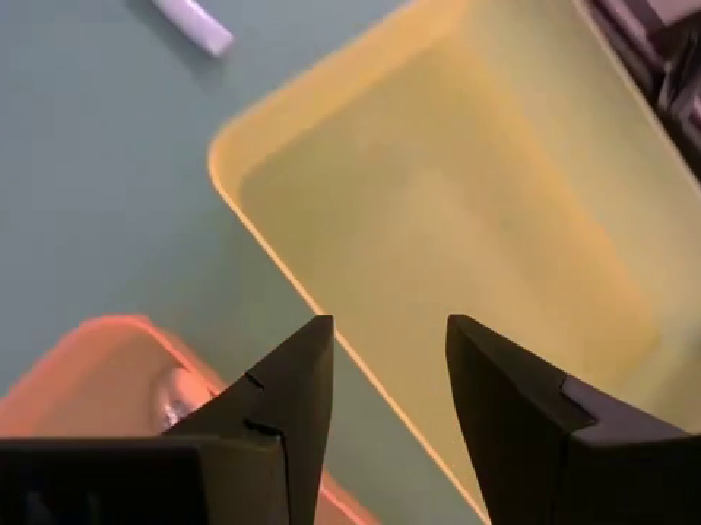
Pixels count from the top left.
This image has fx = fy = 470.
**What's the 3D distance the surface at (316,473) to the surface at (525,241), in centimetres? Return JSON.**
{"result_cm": 22.7}

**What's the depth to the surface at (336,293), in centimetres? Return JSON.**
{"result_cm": 24.9}

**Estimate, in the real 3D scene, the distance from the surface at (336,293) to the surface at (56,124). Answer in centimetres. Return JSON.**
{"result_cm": 15.7}

